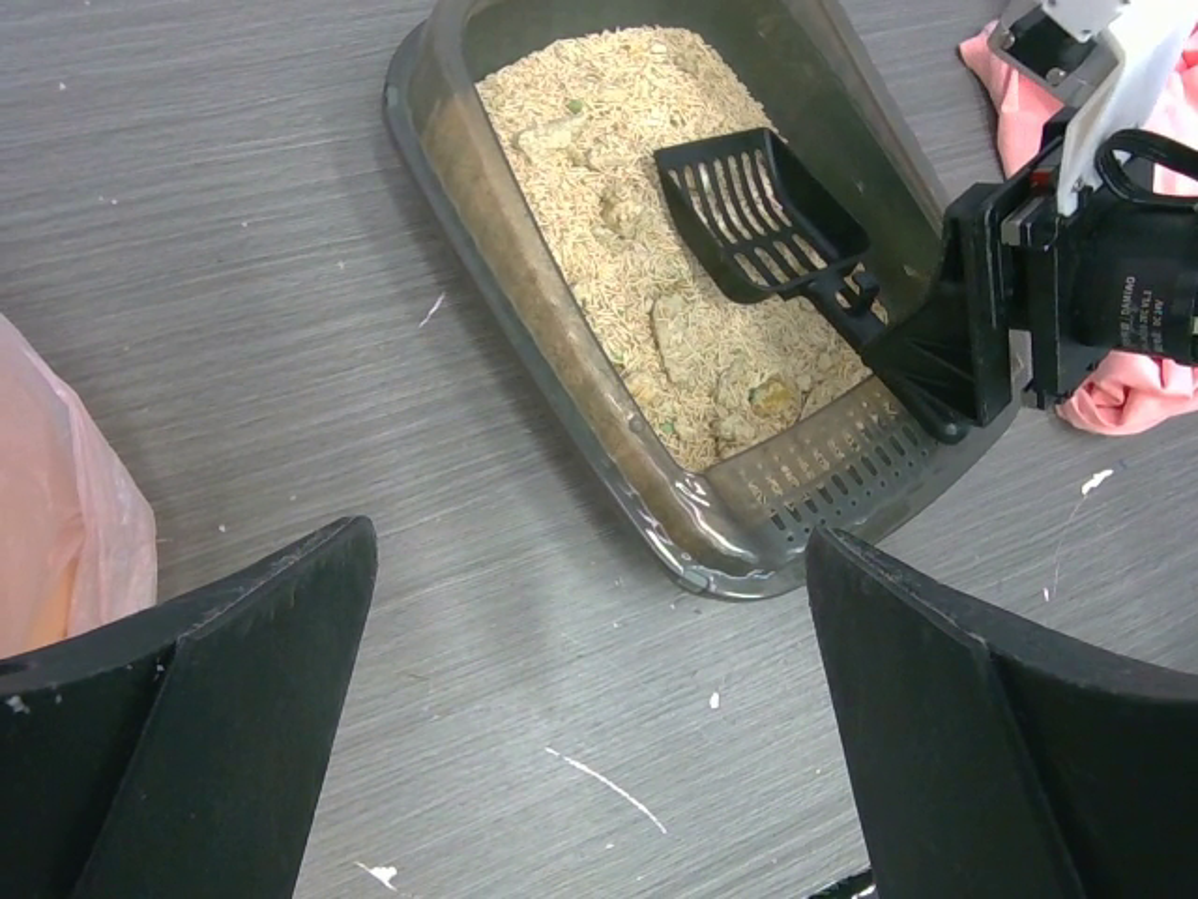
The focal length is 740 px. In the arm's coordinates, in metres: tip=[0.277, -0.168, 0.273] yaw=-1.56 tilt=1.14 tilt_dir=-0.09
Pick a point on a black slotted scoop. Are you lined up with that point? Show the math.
Black slotted scoop: at (759, 223)
Spot straight below the gripper: (487, 599)
Error right in the image ≈ 0.151 m
Error up in the image ≈ 0.225 m
Image right, in the arm's axes = (cos(yaw), sin(yaw)) = (cos(-1.56), sin(-1.56)) = (0.011, -1.000)
Image up, in the arm's axes = (-sin(yaw), cos(yaw)) = (1.000, 0.011)
Move = error right · image right + error up · image up = 0.151 · (0.011, -1.000) + 0.225 · (1.000, 0.011) = (0.227, -0.149) m
Target = tip + move = (0.277, -0.168) + (0.227, -0.149) = (0.504, -0.317) m
Length of the move = √(0.227² + (-0.149)²) = 0.272 m
Lined up (within 0.02 m)? 0.272 ≥ 0.02, so no
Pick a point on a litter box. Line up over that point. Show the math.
Litter box: at (854, 469)
Spot straight below the gripper: (487, 599)
Error right in the image ≈ 0.176 m
Error up in the image ≈ 0.064 m
Image right, in the arm's axes = (cos(yaw), sin(yaw)) = (cos(-1.56), sin(-1.56)) = (0.011, -1.000)
Image up, in the arm's axes = (-sin(yaw), cos(yaw)) = (1.000, 0.011)
Move = error right · image right + error up · image up = 0.176 · (0.011, -1.000) + 0.064 · (1.000, 0.011) = (0.066, -0.175) m
Target = tip + move = (0.277, -0.168) + (0.066, -0.175) = (0.343, -0.343) m
Length of the move = √(0.066² + (-0.175)²) = 0.187 m
Already lined up (within 0.02 m)? 0.187 ≥ 0.02, so no
